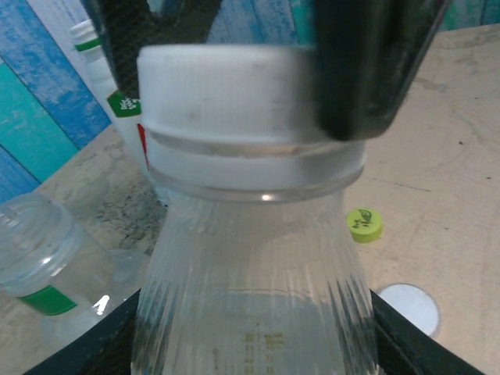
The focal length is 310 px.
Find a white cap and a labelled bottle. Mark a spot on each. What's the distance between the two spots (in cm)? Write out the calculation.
White cap: at (235, 133), depth ≈ 5.2 cm
Labelled bottle: at (255, 289), depth ≈ 6.1 cm
Gap in the image plane ≈ 3.0 cm
Depth gap = 6.1 - 5.2 = 0.9 cm
Straight-line distance = sqrt(gap in the image plane^2 + depth gap^2) = sqrt(3.0^2 + 0.9^2) = 3.1 cm
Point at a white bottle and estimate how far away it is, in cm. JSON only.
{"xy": [122, 109], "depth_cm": 26.5}
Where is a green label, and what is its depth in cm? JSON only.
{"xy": [48, 301], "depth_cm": 13.3}
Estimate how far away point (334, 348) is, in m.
0.063
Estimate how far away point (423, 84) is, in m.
0.393
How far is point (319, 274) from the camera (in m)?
0.064
